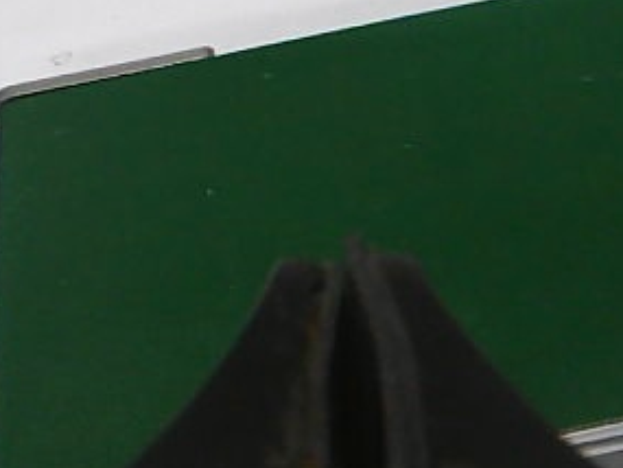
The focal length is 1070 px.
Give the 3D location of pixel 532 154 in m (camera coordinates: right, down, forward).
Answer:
(0.069, -0.025, 0.334)

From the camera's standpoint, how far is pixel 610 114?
33.7 centimetres

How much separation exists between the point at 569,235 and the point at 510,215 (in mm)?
18

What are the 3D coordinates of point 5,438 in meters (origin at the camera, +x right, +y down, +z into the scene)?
(-0.085, 0.056, 0.315)

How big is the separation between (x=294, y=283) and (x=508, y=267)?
0.220m

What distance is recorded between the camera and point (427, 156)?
1.112 ft

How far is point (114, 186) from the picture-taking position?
0.350 metres

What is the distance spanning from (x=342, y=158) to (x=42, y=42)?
19.2 cm

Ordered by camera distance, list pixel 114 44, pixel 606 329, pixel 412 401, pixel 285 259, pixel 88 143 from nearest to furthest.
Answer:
pixel 412 401 < pixel 606 329 < pixel 285 259 < pixel 88 143 < pixel 114 44

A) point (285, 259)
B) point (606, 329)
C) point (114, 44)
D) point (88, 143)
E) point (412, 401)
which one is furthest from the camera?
point (114, 44)

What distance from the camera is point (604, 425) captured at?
293mm

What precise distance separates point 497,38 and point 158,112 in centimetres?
11.7

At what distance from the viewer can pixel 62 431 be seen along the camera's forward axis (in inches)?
12.35

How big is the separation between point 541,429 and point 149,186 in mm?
278

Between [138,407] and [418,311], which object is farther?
[138,407]

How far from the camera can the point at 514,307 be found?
0.312m

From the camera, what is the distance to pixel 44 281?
33.7 cm

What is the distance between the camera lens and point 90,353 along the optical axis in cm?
32.4

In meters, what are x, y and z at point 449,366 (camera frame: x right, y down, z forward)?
(0.011, 0.010, 0.088)

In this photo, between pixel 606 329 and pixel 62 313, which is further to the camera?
pixel 62 313

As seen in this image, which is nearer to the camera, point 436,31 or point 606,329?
point 606,329

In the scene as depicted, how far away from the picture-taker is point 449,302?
12.40 inches

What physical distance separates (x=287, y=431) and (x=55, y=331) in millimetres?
261
